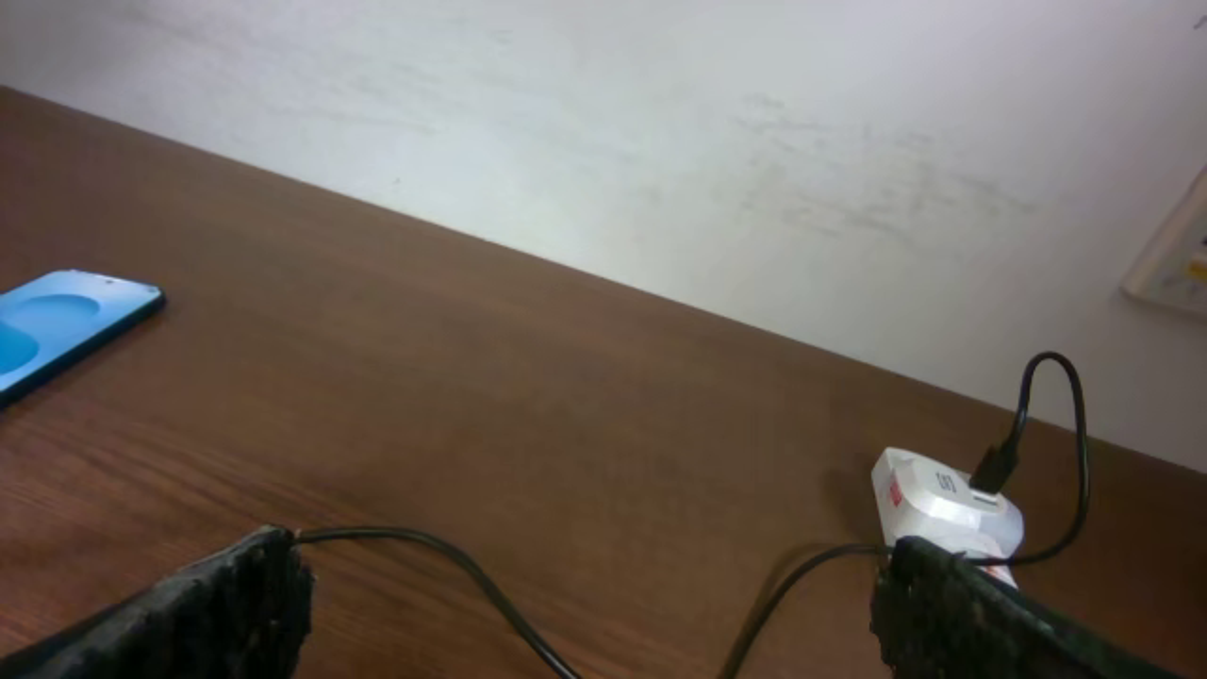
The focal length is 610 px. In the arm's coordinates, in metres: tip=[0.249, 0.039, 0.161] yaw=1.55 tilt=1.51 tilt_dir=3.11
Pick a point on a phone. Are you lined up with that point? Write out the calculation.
Phone: pixel (72, 308)
Where the gripper would land if lowered straight down: below the picture
Offset right in the picture ≈ -0.303 m
Offset up in the picture ≈ 0.272 m
Picture right, in the arm's axes = (cos(yaw), sin(yaw)) = (cos(1.55), sin(1.55)) = (0.021, 1.000)
Picture up, in the arm's axes = (-sin(yaw), cos(yaw)) = (-1.000, 0.021)
Move = offset right · picture right + offset up · picture up = -0.303 · (0.021, 1.000) + 0.272 · (-1.000, 0.021) = (-0.278, -0.297) m
Target = tip + move = (0.249, 0.039) + (-0.278, -0.297) = (-0.029, -0.258) m
Distance to move = √((-0.278)² + (-0.297)²) = 0.407 m
Lined up (within 0.02 m)? 0.407 ≥ 0.02, so no
